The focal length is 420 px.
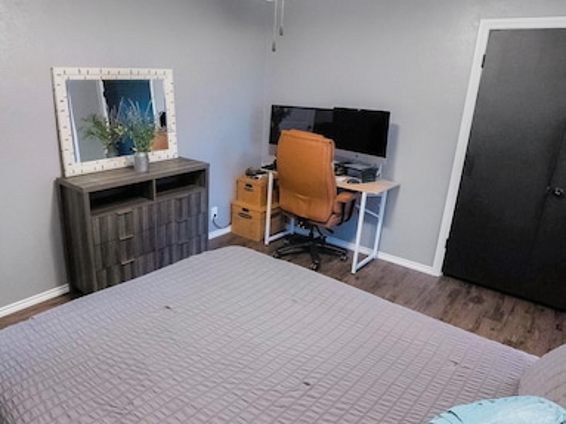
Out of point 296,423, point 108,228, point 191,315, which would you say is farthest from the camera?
point 108,228

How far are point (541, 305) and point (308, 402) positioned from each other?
2.72 meters

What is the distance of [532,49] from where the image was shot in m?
3.00

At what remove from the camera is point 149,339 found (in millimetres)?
1492

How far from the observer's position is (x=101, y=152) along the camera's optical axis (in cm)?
289

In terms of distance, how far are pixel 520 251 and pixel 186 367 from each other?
2.82 m

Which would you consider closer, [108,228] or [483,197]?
[108,228]

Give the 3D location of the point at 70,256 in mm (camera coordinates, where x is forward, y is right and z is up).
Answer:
(2801, -1539, -320)

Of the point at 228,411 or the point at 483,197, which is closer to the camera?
the point at 228,411

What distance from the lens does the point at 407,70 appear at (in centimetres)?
350

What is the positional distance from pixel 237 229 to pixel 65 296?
1.84m

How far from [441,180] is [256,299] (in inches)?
88.7

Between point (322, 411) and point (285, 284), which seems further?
point (285, 284)

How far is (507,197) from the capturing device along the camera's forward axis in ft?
10.7

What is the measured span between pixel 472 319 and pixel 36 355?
277 cm

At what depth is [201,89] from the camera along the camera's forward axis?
359cm

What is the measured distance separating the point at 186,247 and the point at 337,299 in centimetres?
169

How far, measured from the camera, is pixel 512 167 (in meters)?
3.22

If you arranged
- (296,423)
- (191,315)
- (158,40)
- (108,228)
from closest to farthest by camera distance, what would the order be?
(296,423) → (191,315) → (108,228) → (158,40)

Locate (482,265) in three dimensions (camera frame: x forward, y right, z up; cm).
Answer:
(348, 152, -42)

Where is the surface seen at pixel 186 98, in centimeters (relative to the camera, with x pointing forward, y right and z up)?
(348, -83, 97)

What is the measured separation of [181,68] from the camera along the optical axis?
133 inches

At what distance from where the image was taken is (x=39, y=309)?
8.72ft
